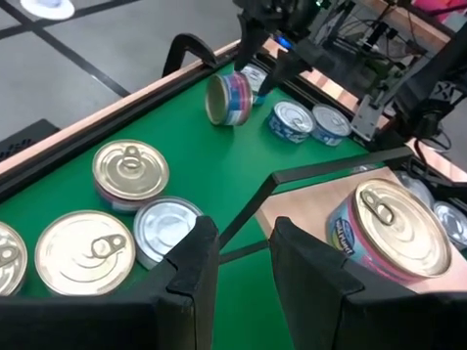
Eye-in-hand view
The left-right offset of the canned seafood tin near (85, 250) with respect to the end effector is 13.1 centimetres left.
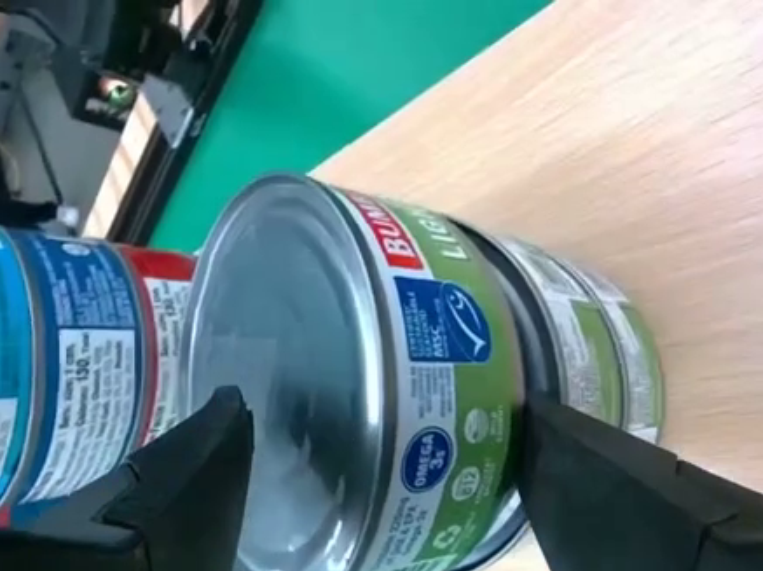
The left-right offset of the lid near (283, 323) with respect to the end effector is 1.8 centimetres left.
